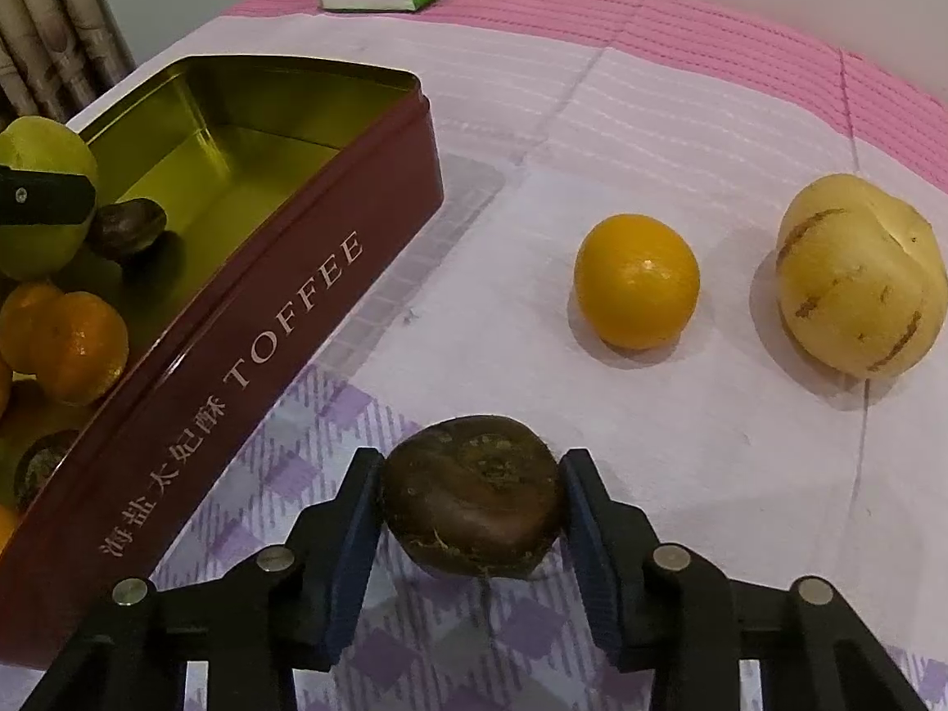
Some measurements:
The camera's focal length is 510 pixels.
> Going from the top of the image toward the bottom, which do you get to later: the dark brown fruit at 471,488 or the striped yellow fruit at 862,271?
A. the dark brown fruit B. the striped yellow fruit
A
> Starting at the striped yellow fruit at 862,271 in the picture, which horizontal direction leads toward the dark brown fruit at 471,488, left or right?
A. right B. left
B
> From the camera's view, the space between the striped yellow fruit at 862,271 and the dark brown fruit at 471,488 lies on which side of the dark brown fruit at 471,488, left or right?
A. left B. right
B
